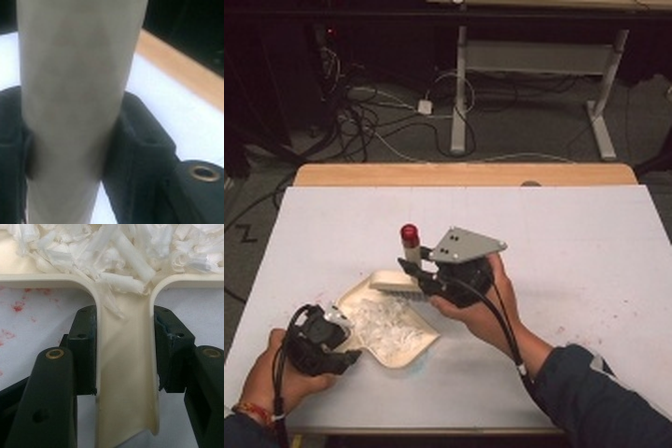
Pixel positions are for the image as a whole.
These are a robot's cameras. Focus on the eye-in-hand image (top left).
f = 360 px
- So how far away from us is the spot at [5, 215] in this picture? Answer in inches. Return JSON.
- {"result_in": 3.0}
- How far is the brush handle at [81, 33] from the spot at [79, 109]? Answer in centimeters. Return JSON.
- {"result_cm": 1.8}
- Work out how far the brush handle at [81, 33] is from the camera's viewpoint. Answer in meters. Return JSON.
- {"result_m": 0.065}
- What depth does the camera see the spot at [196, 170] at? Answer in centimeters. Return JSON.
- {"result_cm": 7.8}
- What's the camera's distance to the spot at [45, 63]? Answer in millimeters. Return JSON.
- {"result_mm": 70}
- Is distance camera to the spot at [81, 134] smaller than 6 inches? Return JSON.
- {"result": true}
